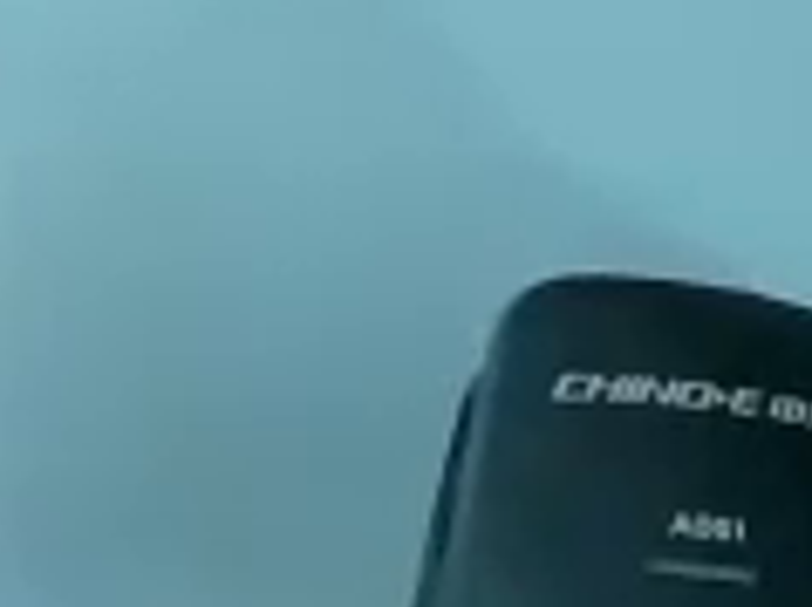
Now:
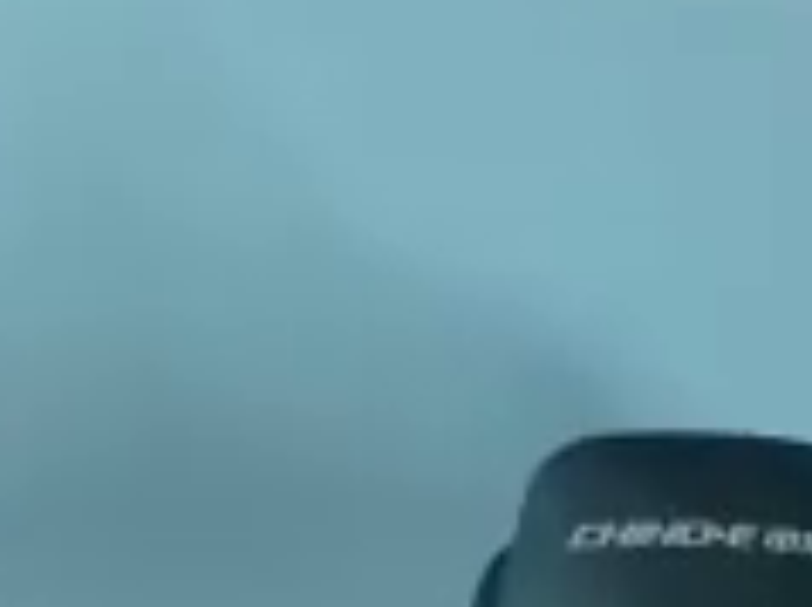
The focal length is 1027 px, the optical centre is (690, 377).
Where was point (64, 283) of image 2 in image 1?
[69, 234]
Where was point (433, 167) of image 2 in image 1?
[470, 69]
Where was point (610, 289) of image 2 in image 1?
[667, 194]
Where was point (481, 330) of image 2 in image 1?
[515, 252]
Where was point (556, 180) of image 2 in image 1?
[609, 73]
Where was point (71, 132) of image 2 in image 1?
[88, 71]
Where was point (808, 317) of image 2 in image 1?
out of view
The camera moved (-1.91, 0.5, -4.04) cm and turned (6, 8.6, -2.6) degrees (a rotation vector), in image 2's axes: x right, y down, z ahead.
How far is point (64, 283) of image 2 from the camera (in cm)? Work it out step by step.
Same point in image 1: (69, 234)
Lens distortion: too large to triangulate
Depth by eye ~ 25.1 cm
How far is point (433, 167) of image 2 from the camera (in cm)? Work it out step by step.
Same point in image 1: (470, 69)
Lens distortion: too large to triangulate
Depth by eye ~ 31.7 cm
